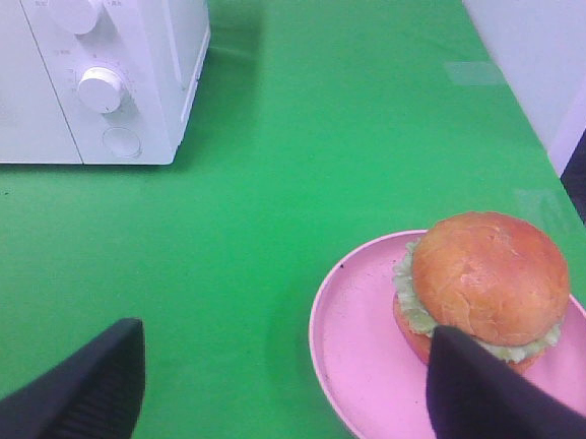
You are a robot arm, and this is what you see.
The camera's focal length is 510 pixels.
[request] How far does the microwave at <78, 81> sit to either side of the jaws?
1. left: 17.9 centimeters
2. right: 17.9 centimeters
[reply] 1
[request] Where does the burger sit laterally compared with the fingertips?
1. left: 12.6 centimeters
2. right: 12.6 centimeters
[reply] 2
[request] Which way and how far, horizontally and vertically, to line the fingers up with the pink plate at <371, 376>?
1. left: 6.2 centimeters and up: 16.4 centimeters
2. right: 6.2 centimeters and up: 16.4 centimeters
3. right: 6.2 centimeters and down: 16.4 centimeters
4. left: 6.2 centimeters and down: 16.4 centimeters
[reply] 3
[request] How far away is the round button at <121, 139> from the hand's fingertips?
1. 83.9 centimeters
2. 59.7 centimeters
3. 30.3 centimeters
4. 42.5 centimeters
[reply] 4
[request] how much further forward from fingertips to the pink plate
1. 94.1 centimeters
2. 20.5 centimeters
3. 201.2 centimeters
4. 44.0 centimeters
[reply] 2
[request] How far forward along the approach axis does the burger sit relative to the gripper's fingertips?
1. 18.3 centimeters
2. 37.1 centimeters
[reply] 1
